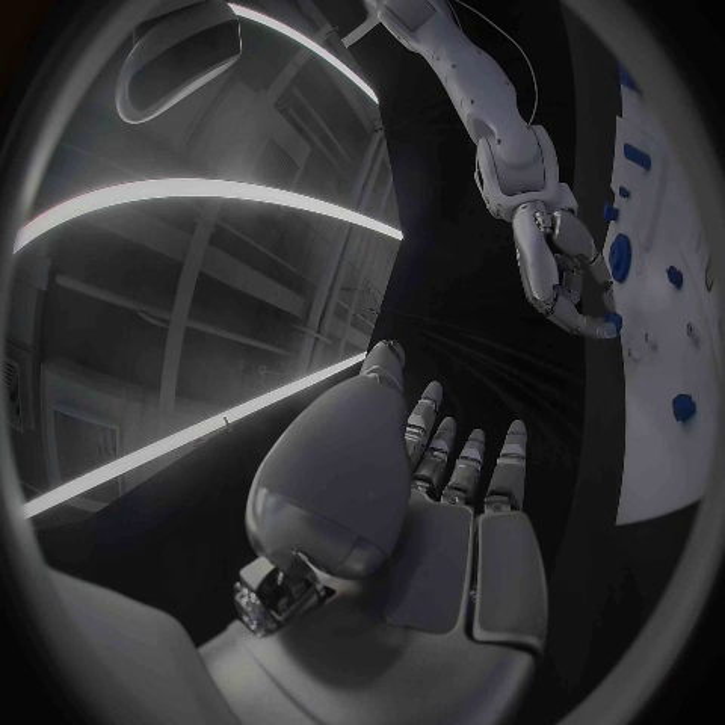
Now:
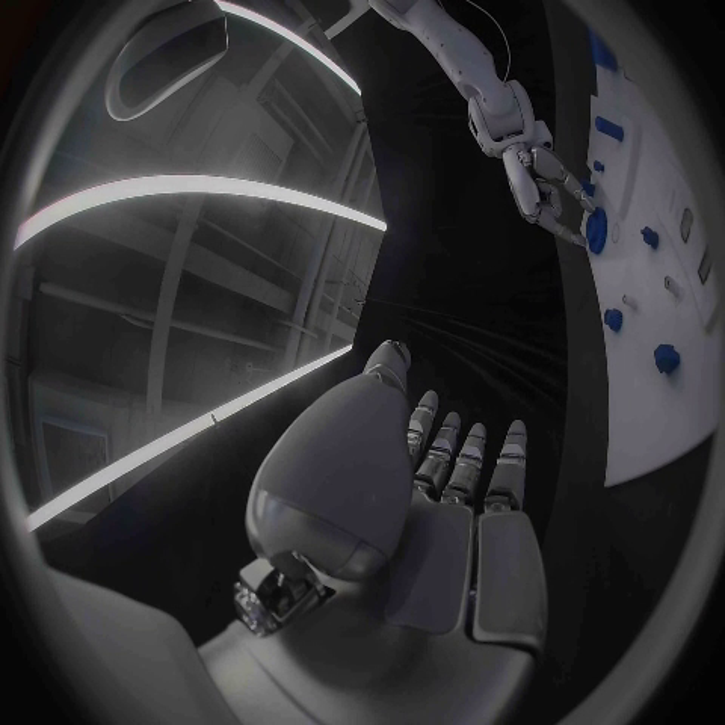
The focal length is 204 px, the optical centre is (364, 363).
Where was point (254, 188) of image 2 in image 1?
[272, 194]
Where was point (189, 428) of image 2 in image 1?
[201, 427]
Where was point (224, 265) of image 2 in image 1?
[240, 268]
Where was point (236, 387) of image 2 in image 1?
[249, 389]
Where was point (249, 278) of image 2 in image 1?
[265, 282]
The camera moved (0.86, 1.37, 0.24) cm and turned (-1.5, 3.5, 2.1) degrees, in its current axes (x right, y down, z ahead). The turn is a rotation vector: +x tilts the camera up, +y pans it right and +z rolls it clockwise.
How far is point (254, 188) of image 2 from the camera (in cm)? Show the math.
In image 1: (272, 194)
Lens distortion: too large to triangulate
Depth ≈ 124.6 cm
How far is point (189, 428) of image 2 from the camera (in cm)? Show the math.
In image 1: (201, 427)
Lens distortion: too large to triangulate
Depth ≈ 114.8 cm
